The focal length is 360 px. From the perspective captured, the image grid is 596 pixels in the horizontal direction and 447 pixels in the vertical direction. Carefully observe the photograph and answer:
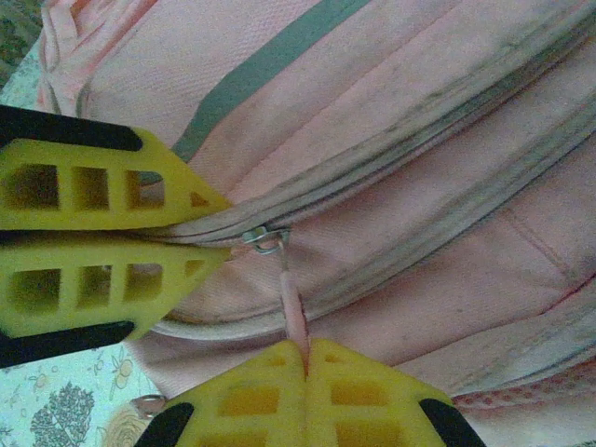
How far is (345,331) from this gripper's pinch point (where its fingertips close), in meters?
0.028

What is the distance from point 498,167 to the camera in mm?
106

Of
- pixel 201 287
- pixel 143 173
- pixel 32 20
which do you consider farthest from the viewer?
pixel 32 20

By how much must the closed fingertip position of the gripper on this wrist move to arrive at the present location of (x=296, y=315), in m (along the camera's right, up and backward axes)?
(-0.002, 0.012, -0.002)

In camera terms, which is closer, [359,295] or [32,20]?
[359,295]

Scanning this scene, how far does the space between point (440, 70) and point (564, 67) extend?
35 mm

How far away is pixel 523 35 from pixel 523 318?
0.267 feet

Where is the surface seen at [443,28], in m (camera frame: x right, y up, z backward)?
(0.046, 0.063, -0.116)

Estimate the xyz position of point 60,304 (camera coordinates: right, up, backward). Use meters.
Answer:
(-0.056, -0.019, -0.085)

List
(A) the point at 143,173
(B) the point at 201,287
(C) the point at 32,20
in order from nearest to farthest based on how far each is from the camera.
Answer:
(A) the point at 143,173, (B) the point at 201,287, (C) the point at 32,20

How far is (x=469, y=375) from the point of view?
101 mm

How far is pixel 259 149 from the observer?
0.131 m

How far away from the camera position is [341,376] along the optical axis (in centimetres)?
7.2

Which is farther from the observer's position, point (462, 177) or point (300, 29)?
point (300, 29)

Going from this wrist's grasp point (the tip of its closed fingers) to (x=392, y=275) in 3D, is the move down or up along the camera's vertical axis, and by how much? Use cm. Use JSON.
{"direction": "up", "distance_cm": 2.0}

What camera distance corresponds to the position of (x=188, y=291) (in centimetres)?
10.6

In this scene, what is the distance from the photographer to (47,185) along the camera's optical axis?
85 mm

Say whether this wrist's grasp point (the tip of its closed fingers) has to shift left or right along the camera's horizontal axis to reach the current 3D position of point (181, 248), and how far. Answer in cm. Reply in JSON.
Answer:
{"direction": "left", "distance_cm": 3.4}

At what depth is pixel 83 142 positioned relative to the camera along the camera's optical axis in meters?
0.083

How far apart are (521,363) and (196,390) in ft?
0.282

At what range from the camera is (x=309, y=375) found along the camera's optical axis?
73mm

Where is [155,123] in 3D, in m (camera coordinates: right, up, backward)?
(-0.062, 0.043, -0.156)

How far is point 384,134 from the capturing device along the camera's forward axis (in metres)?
0.104

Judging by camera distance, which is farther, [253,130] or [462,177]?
[253,130]

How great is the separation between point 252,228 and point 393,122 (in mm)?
53
